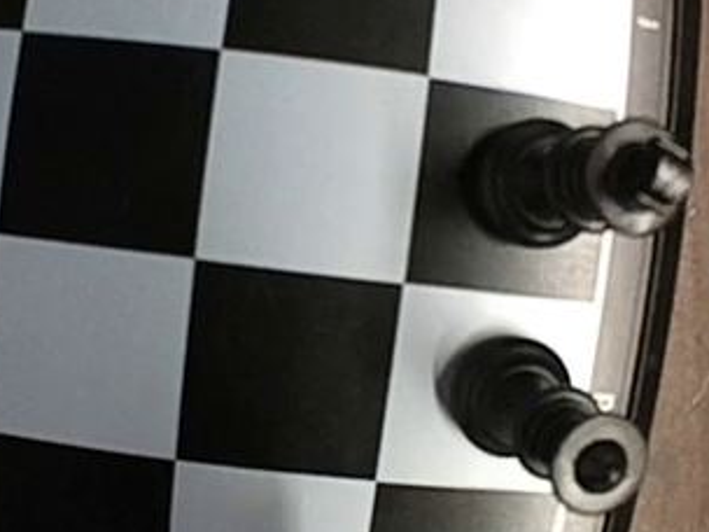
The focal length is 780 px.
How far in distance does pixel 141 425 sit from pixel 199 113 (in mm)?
48

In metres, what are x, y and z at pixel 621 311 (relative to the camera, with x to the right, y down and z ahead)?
(0.043, 0.007, 0.123)

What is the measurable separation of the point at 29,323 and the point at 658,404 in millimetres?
114

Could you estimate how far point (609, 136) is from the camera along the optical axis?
3.21 inches

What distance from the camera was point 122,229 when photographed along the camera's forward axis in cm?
11.3

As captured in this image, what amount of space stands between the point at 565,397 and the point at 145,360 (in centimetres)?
6.1

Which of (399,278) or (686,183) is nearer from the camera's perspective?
(686,183)

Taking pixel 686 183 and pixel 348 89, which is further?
pixel 348 89

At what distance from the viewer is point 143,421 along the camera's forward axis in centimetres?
11.6

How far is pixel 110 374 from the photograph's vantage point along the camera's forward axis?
11.5cm

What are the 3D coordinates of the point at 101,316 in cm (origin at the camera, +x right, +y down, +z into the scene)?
(-3.8, 0.8, 11.4)

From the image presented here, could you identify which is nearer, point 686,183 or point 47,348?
point 686,183

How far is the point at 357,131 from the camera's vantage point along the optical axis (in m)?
0.116

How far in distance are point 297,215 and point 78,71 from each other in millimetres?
40

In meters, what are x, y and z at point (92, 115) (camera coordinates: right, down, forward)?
(-0.039, -0.022, 0.112)

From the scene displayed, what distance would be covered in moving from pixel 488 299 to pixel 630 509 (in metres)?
0.047

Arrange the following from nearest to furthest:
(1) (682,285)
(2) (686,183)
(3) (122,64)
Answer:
(2) (686,183) → (3) (122,64) → (1) (682,285)

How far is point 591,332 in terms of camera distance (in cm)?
12.2

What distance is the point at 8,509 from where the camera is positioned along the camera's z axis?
11.5cm

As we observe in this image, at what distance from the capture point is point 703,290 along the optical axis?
5.58 inches

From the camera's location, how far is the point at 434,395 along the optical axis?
120 mm

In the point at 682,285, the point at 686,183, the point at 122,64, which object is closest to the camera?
the point at 686,183

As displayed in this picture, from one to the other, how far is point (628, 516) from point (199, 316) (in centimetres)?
8.1
